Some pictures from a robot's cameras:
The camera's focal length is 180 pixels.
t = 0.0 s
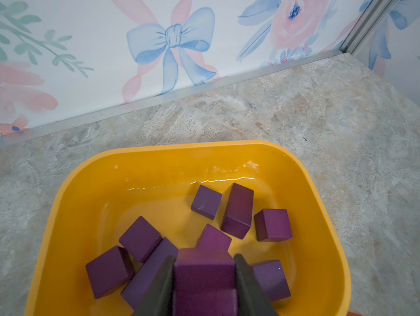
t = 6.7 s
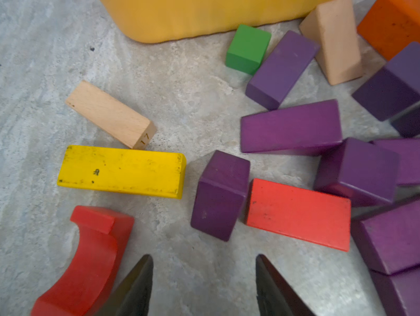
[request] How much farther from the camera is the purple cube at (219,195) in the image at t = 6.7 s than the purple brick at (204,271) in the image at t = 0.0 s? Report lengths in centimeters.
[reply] 3.2
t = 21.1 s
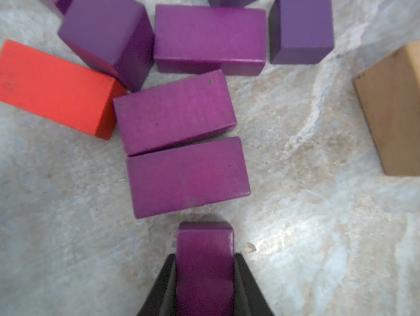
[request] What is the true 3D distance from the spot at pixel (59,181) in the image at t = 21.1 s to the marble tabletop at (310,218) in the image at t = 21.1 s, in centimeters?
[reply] 14.5
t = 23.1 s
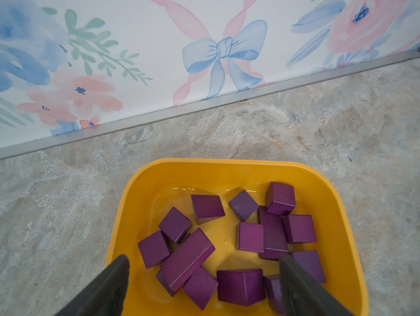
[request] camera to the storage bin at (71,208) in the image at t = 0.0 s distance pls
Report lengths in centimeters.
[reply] 15.6
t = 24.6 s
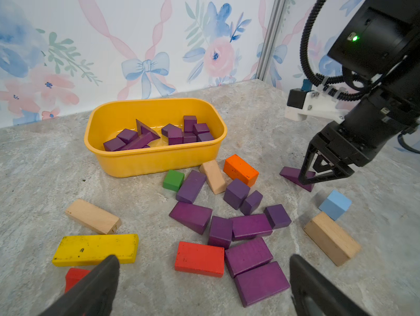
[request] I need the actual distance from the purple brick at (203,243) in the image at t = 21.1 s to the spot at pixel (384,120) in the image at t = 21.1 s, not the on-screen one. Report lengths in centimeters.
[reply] 11.6
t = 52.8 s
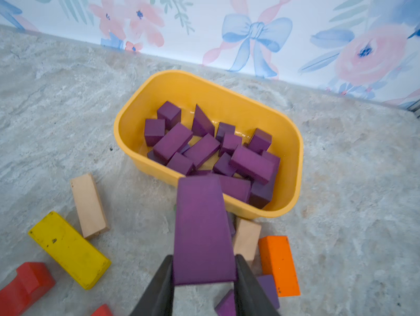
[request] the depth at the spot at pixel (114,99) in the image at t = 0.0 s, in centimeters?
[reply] 30.1
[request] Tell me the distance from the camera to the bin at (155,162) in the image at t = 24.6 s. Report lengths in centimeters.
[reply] 29.6
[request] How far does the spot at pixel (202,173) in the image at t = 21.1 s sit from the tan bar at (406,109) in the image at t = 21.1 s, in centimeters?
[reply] 10.4
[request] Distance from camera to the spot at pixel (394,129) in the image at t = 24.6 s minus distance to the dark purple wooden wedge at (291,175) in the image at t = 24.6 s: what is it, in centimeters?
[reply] -13.9
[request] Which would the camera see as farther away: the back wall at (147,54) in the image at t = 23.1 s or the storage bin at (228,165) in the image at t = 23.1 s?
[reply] back wall
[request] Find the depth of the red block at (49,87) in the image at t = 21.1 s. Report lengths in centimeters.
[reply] 8.7
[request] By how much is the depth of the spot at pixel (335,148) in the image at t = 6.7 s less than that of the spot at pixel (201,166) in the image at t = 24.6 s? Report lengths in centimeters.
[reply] 21.2
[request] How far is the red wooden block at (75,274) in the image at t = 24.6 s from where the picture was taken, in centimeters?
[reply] 17.8
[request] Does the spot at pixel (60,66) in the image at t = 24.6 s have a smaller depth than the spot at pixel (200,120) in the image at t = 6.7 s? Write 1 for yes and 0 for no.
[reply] 0
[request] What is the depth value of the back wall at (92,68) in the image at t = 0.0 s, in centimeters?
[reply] 25.1
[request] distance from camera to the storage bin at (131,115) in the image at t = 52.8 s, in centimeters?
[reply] 23.7
